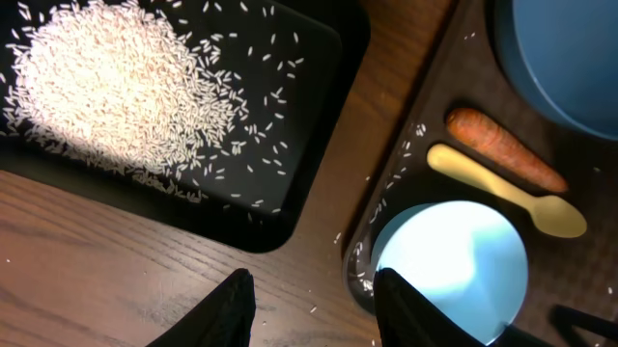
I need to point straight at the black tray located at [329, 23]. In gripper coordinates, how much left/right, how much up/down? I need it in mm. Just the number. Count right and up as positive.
(+14, +70)
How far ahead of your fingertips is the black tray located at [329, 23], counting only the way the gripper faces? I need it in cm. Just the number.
19.6
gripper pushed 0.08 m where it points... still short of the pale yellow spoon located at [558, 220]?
yes
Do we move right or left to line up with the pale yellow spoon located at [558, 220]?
right
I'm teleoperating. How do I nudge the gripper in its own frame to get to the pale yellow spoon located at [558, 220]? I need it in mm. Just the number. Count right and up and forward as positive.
(+219, -86, +159)
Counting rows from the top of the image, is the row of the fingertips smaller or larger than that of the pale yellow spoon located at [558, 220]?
larger
